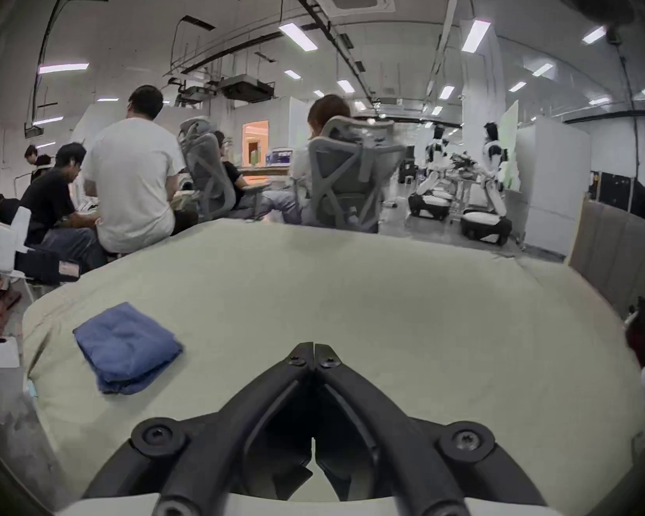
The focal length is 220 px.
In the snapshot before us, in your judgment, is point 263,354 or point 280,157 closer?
point 263,354

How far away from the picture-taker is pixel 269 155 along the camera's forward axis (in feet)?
7.04

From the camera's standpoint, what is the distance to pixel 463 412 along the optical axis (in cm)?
24.1

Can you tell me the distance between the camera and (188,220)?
1074 millimetres

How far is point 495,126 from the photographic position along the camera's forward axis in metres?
1.91

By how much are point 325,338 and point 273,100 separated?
7.63 metres

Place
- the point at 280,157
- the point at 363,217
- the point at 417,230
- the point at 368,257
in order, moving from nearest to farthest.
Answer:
the point at 368,257 → the point at 363,217 → the point at 280,157 → the point at 417,230

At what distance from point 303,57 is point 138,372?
26.412 feet

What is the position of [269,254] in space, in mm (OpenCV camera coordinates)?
(-185, -12, 770)

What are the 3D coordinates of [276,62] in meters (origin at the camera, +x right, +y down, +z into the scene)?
(-1.568, -6.676, 5.585)

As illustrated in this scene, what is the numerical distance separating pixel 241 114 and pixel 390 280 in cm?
812.0

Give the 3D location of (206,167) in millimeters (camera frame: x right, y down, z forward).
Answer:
(-760, -586, 1250)

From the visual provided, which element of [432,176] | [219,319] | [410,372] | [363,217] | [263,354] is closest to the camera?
[410,372]

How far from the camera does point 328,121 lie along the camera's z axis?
34.16 inches

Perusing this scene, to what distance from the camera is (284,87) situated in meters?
6.26

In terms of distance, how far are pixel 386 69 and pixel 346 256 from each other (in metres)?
7.89

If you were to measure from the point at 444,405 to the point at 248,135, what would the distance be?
8.23 m

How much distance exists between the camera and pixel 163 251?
2.536 feet

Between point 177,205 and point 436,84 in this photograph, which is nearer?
point 177,205

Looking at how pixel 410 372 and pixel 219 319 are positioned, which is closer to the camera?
pixel 410 372

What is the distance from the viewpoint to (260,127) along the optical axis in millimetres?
6380

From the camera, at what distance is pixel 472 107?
3.80 metres

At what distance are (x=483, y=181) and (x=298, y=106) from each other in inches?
240.90
